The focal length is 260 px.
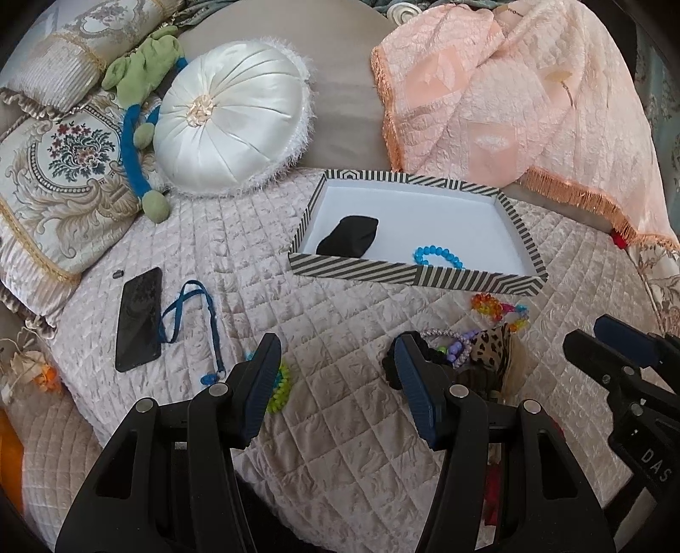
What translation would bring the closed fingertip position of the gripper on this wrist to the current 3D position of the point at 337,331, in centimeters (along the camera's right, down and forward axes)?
(0.1, 1.8, 13.1)

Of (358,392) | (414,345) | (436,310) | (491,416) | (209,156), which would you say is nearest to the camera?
(491,416)

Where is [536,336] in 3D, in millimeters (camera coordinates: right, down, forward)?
(235, 68, 238)

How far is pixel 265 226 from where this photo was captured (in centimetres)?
39.6

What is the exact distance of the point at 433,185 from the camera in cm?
42.6

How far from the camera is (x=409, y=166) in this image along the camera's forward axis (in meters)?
0.483

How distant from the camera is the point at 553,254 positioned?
33.4 cm

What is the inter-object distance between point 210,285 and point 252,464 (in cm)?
21.0

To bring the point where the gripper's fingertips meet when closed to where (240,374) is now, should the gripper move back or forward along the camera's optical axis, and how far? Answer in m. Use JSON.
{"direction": "back", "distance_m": 0.045}

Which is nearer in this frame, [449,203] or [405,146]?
[449,203]

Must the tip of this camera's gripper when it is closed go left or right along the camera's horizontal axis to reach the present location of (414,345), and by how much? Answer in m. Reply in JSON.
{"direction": "right", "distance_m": 0.034}

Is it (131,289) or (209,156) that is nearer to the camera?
(131,289)

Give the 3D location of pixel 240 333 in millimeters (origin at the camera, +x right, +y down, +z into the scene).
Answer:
(-101, 57, 258)

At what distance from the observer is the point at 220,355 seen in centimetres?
23.6

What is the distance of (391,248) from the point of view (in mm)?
343

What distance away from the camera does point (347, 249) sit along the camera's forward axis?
0.292 m

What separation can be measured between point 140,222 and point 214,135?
0.253m

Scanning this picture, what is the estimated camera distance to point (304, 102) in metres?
0.421

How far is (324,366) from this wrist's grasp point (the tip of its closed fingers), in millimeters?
114

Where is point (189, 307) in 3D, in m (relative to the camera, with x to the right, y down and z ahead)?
(-0.181, 0.035, 0.286)

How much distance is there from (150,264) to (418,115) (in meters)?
0.545

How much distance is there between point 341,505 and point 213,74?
26.73 inches

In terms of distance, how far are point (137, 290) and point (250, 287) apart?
188mm

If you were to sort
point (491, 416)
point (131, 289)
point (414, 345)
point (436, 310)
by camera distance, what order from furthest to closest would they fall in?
point (131, 289)
point (436, 310)
point (414, 345)
point (491, 416)

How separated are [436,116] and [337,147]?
0.783 ft

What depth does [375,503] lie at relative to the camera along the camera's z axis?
151mm

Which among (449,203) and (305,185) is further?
(305,185)
